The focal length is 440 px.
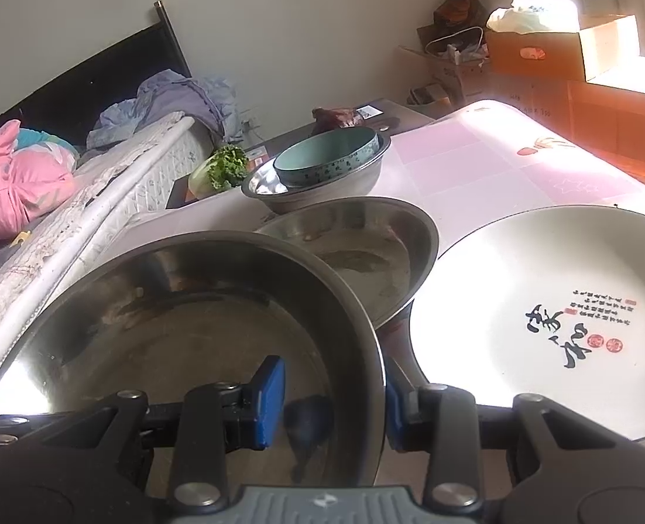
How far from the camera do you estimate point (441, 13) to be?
1633 mm

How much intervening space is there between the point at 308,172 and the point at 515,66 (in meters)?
0.845

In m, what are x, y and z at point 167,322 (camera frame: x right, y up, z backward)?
(-0.072, -0.028, -0.195)

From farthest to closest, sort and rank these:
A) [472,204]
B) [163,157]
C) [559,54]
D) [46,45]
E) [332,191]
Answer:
[46,45] > [163,157] > [559,54] > [332,191] > [472,204]

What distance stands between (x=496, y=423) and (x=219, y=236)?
14.2 centimetres

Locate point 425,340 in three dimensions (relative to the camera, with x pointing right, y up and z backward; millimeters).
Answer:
(53, -40, -217)

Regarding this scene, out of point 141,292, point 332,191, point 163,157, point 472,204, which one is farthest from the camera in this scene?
point 163,157

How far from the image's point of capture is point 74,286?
190mm

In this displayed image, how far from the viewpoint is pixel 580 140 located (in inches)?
35.65

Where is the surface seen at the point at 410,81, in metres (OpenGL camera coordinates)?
(0.403, 0.828, -1.867)

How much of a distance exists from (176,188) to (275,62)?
112.5 centimetres

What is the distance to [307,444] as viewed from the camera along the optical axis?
137 mm

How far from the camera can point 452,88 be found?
166.7 cm

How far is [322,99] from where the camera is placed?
6.228ft

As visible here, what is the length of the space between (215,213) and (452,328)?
0.409 meters

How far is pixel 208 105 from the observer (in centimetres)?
155.7

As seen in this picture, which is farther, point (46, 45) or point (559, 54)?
point (46, 45)

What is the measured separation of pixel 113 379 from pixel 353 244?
225 millimetres

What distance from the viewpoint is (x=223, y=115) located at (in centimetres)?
159.0

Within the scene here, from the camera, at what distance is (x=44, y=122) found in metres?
1.765

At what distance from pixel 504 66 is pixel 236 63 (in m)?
1.235

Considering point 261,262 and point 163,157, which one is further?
point 163,157

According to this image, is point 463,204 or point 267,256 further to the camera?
point 463,204
